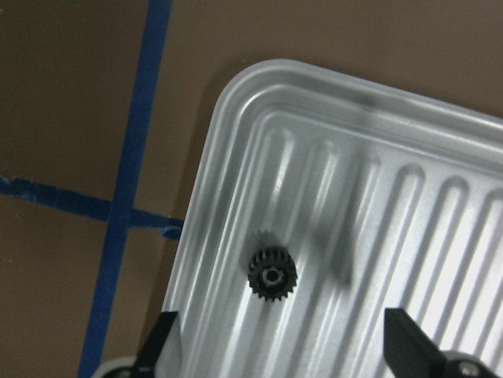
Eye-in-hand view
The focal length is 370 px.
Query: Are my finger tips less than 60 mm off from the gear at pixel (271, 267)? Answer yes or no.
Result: yes
